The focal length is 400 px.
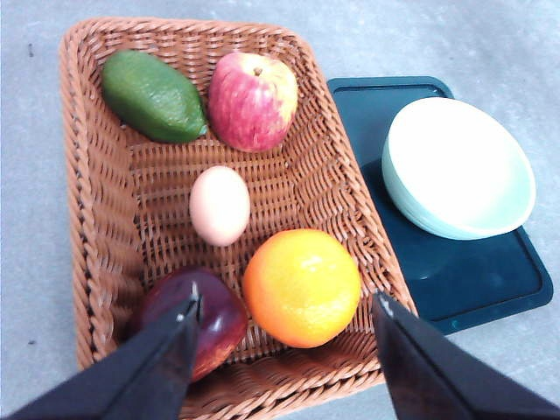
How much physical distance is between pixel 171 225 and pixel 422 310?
0.22m

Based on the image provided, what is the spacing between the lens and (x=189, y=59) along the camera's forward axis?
1.121 feet

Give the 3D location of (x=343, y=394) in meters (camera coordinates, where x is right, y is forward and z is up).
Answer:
(0.030, 0.227, -0.105)

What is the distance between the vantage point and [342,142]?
1.033 ft

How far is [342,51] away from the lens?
1.527 feet

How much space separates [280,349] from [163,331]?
0.645ft

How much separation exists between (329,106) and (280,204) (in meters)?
0.09

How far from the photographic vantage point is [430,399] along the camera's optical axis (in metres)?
0.09

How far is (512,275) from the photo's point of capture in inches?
14.80

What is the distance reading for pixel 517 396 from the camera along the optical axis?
0.07 m

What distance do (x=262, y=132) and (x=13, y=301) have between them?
0.20 metres

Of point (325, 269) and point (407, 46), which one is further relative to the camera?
point (407, 46)

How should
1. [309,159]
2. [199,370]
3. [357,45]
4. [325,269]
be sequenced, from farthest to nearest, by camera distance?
[357,45]
[309,159]
[325,269]
[199,370]

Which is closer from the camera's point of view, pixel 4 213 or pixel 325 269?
pixel 325 269

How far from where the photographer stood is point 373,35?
494mm

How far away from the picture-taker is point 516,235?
15.81 inches

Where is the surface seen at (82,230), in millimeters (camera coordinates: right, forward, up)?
(-119, 227, -12)
